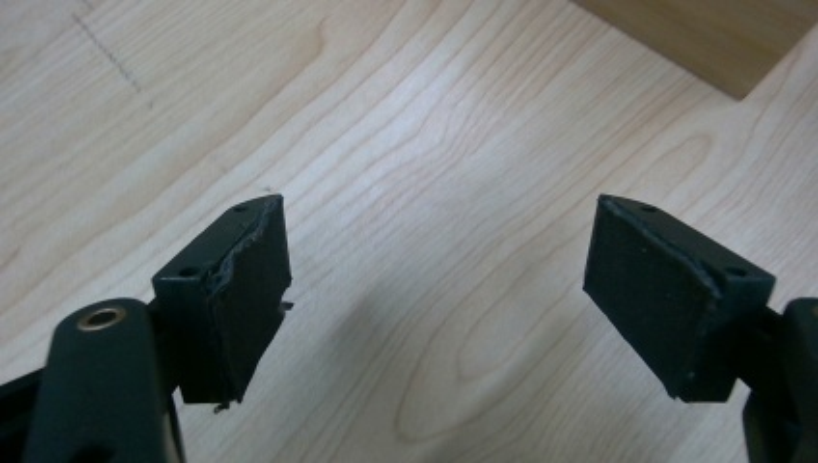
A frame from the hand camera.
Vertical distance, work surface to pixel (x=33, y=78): 0.0 cm
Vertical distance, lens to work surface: 11.6 cm
